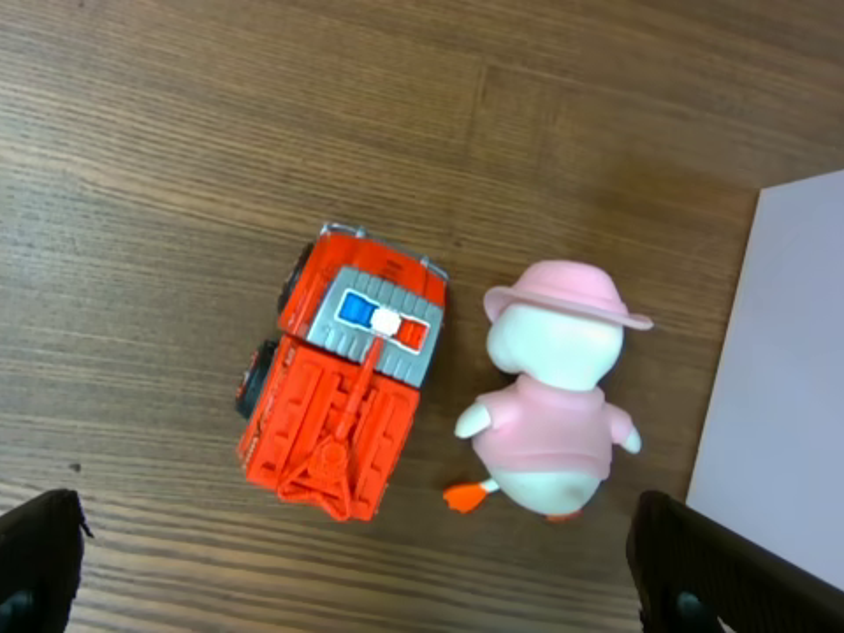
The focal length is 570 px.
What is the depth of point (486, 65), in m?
0.26
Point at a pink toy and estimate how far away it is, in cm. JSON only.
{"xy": [544, 428], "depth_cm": 22.0}
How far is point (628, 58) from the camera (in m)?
0.27
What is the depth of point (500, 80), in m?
0.26
